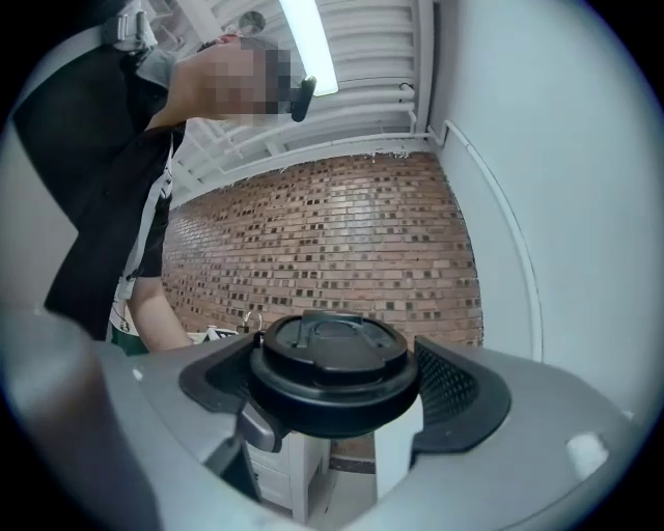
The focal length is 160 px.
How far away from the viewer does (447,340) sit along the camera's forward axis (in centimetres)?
69.4

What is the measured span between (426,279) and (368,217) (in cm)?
54.5

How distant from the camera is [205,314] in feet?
3.49

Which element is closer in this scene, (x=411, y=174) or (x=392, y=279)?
(x=392, y=279)

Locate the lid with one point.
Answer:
(334, 368)

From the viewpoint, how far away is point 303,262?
1023 millimetres

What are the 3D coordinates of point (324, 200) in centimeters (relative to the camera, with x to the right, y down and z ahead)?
(-9.2, -47.0, 116.5)

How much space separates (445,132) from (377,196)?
2.551 feet

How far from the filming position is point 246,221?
1.29 meters

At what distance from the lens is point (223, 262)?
1.19 metres

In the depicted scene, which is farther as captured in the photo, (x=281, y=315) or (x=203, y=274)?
(x=203, y=274)

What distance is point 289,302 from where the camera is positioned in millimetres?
952

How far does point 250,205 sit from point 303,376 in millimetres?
1626

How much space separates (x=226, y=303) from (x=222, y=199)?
1.25 m

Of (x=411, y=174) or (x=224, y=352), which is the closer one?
(x=224, y=352)

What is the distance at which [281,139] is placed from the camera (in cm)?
153.8

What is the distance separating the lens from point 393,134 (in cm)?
110.0

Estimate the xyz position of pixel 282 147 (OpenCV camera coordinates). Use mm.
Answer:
(-641, -1364, 1589)
